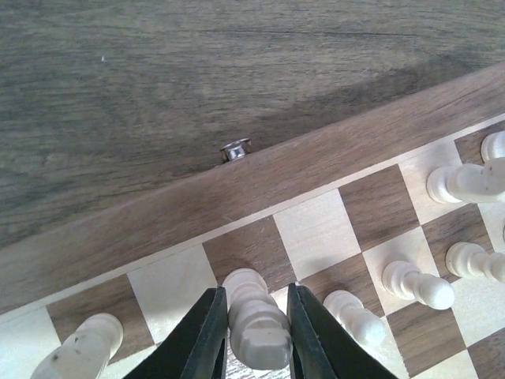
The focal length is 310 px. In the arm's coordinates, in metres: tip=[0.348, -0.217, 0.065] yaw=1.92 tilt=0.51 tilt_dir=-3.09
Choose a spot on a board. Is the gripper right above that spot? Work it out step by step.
Board: pixel (260, 185)
Spot straight below the gripper: (257, 304)
Error right in the image ≈ 0.007 m
Error up in the image ≈ 0.039 m
Image right, in the arm's axes = (cos(yaw), sin(yaw)) = (cos(1.92), sin(1.92)) = (-0.342, 0.940)
Image up, in the arm's axes = (-sin(yaw), cos(yaw)) = (-0.940, -0.342)
Move = error right * image right + error up * image up = 0.007 * (-0.342, 0.940) + 0.039 * (-0.940, -0.342) = (-0.039, -0.007) m
New position = tip + move = (0.348, -0.217) + (-0.039, -0.007) = (0.309, -0.224) m
Distance to move = sqrt((-0.039)^2 + (-0.007)^2) = 0.040 m
Lined up (within 0.02 m)? 0.040 >= 0.02, so no
